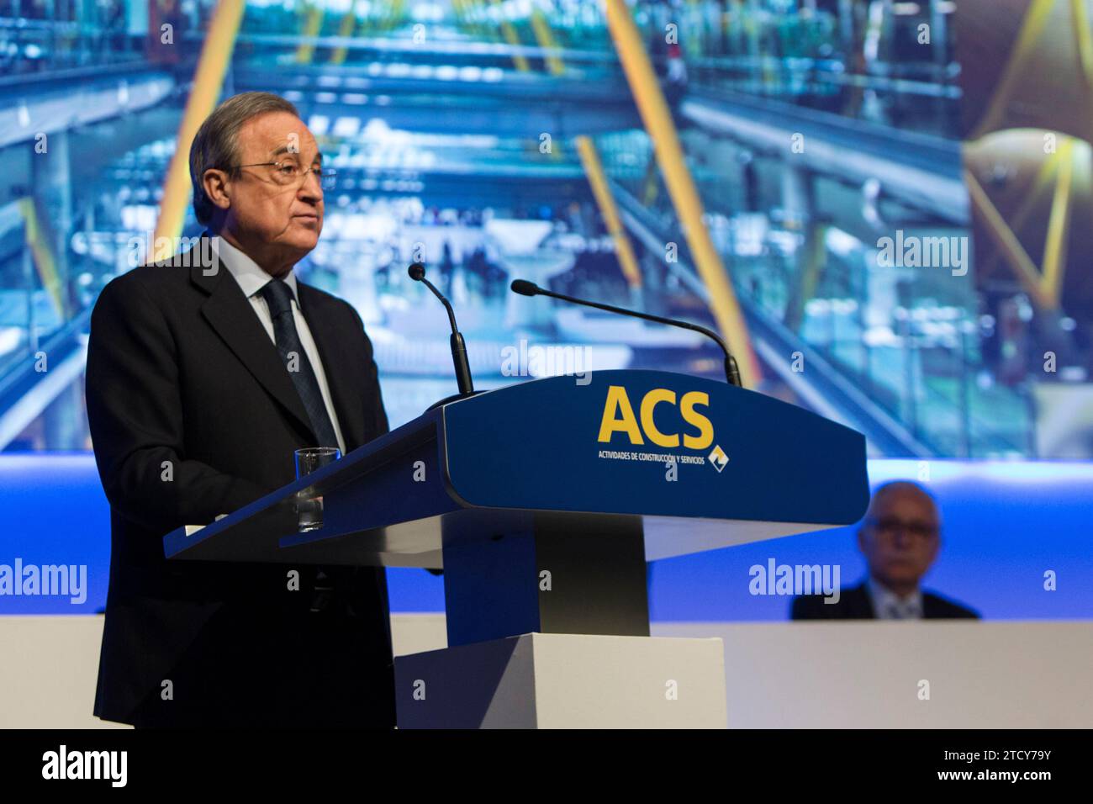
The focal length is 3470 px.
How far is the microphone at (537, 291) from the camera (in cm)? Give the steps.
Opposite edges: (512, 280), (741, 376)
Real size parallel to the image plane ~ 29.5 cm
Size in pixels = sqrt((741 - 512)**2 + (376 - 280)**2) = 248 px
Distance = focal length * real size / size in pixels = 3470 * 29.5 / 248 = 412.8 cm
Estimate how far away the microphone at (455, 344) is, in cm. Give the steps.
Opposite edges: (420, 263), (444, 404)
Real size parallel to the image plane ~ 16.7 cm
Size in pixels = sqrt((444 - 420)**2 + (404 - 263)**2) = 143 px
Distance = focal length * real size / size in pixels = 3470 * 16.7 / 143 = 405.2 cm
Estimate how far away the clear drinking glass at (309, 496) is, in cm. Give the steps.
Opposite edges: (316, 447), (319, 527)
Real size parallel to the image plane ~ 9.2 cm
Size in pixels = sqrt((319 - 316)**2 + (527 - 447)**2) = 80 px
Distance = focal length * real size / size in pixels = 3470 * 9.2 / 80 = 399.0 cm
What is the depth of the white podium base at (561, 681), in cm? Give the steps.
Opposite edges: (396, 679), (724, 679)
Real size parallel to the image plane ~ 36.4 cm
Size in pixels = 724 - 396 = 328 px
Distance = focal length * real size / size in pixels = 3470 * 36.4 / 328 = 385.1 cm
